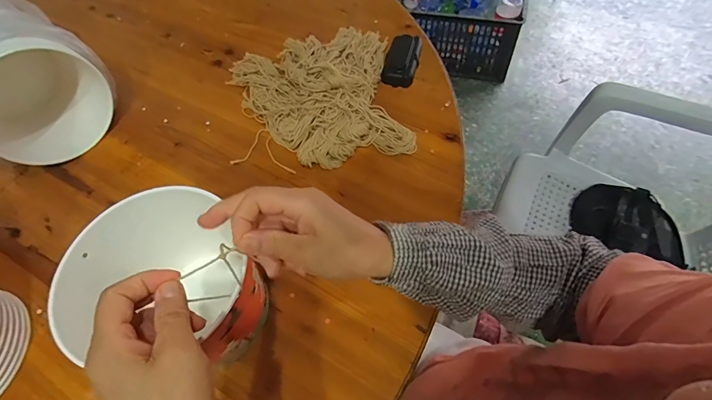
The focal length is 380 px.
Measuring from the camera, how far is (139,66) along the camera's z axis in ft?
2.184

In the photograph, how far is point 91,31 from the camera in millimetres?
726

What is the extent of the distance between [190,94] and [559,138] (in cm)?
79.9

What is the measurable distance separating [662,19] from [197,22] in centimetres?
210.9

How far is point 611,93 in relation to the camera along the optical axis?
77.6 cm

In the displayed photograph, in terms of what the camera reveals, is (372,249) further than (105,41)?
No

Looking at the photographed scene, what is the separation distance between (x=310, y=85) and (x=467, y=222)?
0.934 metres

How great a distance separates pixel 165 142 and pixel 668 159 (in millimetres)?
1637

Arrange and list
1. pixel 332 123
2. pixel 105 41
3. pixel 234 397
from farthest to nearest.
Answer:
1. pixel 105 41
2. pixel 332 123
3. pixel 234 397

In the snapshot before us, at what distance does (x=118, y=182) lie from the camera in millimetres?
539

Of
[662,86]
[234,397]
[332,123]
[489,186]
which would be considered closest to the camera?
[234,397]

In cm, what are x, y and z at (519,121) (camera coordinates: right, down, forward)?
(65.9, -31.5, 152.5)

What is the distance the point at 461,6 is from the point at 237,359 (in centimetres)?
154.7

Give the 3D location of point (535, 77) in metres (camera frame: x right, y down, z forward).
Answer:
(0.783, -0.536, 1.653)

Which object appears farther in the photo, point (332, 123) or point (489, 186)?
point (489, 186)

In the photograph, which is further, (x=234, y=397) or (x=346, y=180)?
(x=346, y=180)

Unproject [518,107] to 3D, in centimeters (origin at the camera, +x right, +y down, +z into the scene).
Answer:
(67.4, -38.5, 157.0)

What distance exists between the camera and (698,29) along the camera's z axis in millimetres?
1742

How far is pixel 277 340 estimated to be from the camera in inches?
16.22

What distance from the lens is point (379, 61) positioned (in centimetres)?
60.8

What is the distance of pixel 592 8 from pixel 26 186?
2244 millimetres

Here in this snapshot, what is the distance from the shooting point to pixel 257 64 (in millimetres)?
616

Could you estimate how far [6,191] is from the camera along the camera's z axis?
550mm
